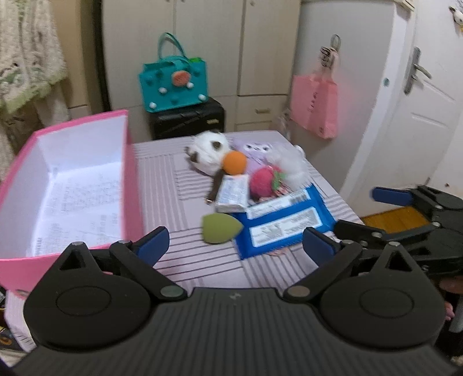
Input: In this photo, which way must the blue wipes pack seen at (x=278, y=226) travel vertically to reach the white plush seen at (x=210, y=150): up or down? Format: JSON
Output: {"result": "up"}
Input: To drag the orange ball across to the blue wipes pack seen at (x=278, y=226), does it go up or down in the image? Format: JSON
Output: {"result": "down"}
Input: Going from the blue wipes pack seen at (x=278, y=226) to the strawberry plush seen at (x=265, y=181), what are the camera-frame left/right, up/down and forward/back distances? Answer in cm. Positive means left and up and forward. Format: JSON
Output: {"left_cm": 1.1, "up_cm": 5.8, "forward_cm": 4.4}
Input: quick one: in the image, would the green teardrop sponge go down or up to get to the orange ball? Format: JSON
Output: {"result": "up"}
